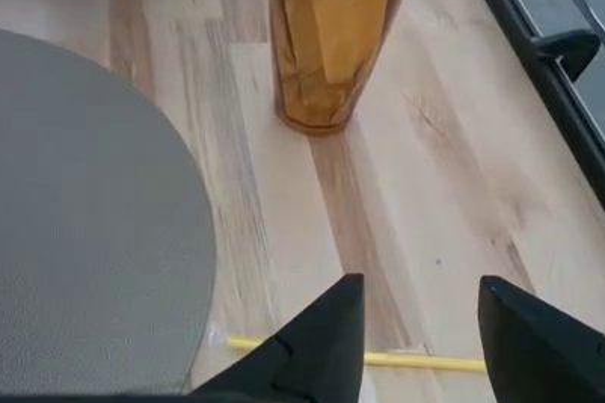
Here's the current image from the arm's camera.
<question>In the wrist camera image, what side-to-side and up-down translation aligns the tool tip with the thin yellow stick in mm? Number only. Count right and up as positive.</question>
<answer>-10, -138</answer>
<question>In this picture, the round grey placemat at (52, 301) is left of the gripper or right?</question>
<answer>left</answer>
<question>Camera frame question: should the TCP go up or down to point at the round grey placemat at (52, 301)?</question>
<answer>down</answer>
<question>How far does the hand need to go straight ahead to be even with the round grey placemat at (52, 301) in mm? Number only.</question>
<answer>149</answer>
<question>The thin yellow stick: still ahead of the fingertips after they advance 93 mm in the direction they face? Write 1 for yes and 0 for no.</question>
<answer>1</answer>
